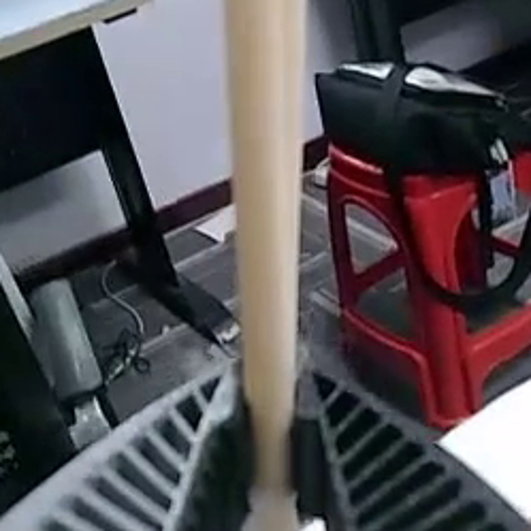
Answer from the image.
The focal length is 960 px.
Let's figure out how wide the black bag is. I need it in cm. 25
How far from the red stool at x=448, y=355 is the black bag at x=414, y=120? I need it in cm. 36
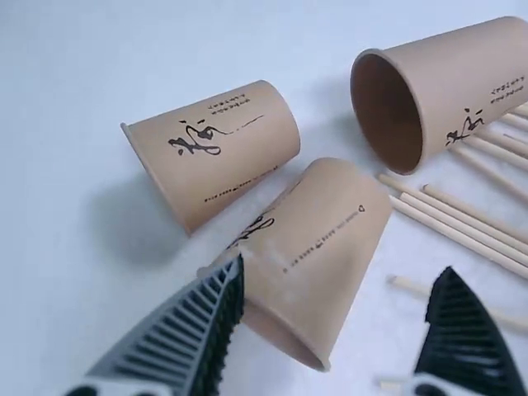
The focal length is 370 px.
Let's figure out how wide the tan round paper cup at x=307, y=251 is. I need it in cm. 6
